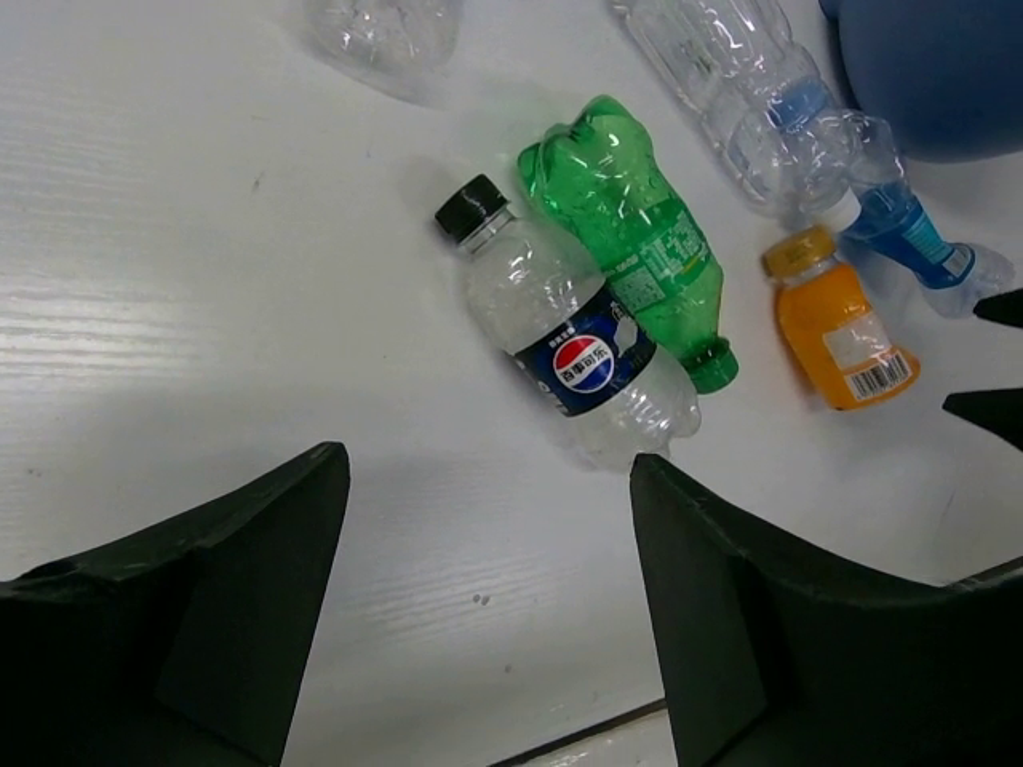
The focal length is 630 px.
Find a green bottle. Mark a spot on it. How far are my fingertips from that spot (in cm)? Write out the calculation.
Where the fingertips would meet: pixel (485, 459), depth ≈ 14.9 cm
Green bottle: pixel (592, 174), depth ≈ 28.4 cm
Ahead = object depth − fingertip depth = 28.4 − 14.9 = 13.5 cm
Right of the fingertips ≈ 4.3 cm
Down from the fingertips ≈ -11.4 cm
Distance = √(ahead² + right² + down²) = √(13.5² + 4.3² + (-11.4)²) = 18.2 cm
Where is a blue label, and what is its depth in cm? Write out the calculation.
Pixel: (592, 355)
Edge pixels: (544, 392), (634, 321)
Span in the image = √((634 − 544)² + (392 − 321)²) = 115 px
Real span ≈ 5.1 cm
Depth = focal length × real span ÷ span in the image = 630 × 5.1 ÷ 115 = 27.9 cm
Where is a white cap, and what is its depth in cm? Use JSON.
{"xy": [839, 216], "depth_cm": 39.7}
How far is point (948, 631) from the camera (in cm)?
4.5
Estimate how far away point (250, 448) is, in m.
0.25
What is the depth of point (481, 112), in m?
0.30
